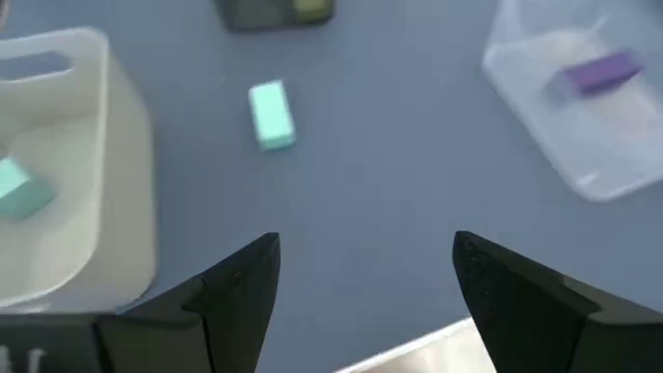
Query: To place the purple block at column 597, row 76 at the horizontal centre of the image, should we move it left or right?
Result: left
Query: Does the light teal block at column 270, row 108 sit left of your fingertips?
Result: yep
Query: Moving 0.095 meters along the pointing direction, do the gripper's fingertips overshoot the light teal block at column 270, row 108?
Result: nope
